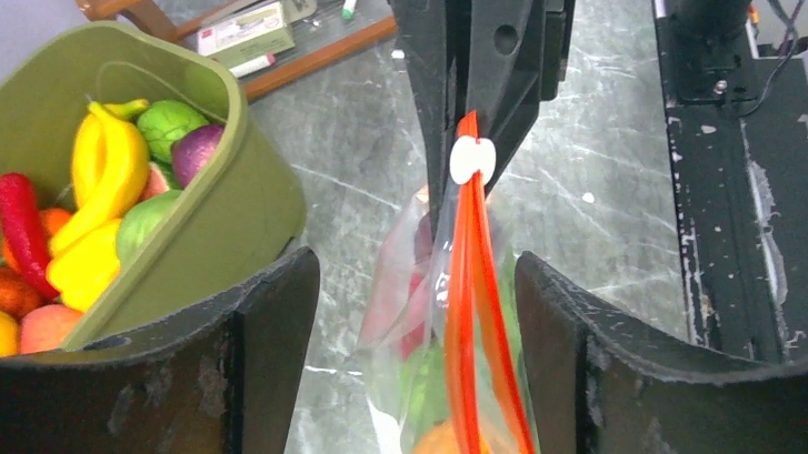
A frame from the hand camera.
The real-world distance between the yellow banana at (x=112, y=198) and the food at (x=195, y=148) is approximately 9.3 centimetres.
Measured along its longest side, the red chili is about 11.8 centimetres.
